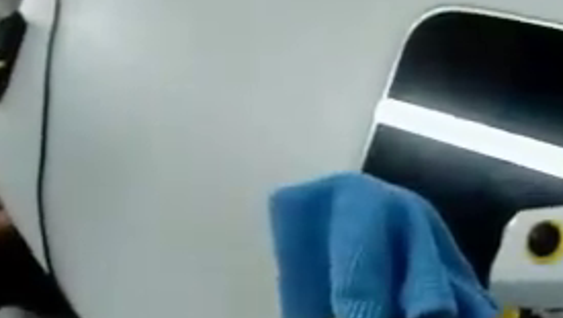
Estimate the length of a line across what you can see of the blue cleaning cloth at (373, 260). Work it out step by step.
Physical size ≈ 5.1 cm
Endpoints: (280, 270), (459, 252)
Apparent size = √((459 - 280)² + (270 - 252)²) = 180 px
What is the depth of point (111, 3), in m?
0.27
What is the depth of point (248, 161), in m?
0.17
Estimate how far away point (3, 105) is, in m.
0.34
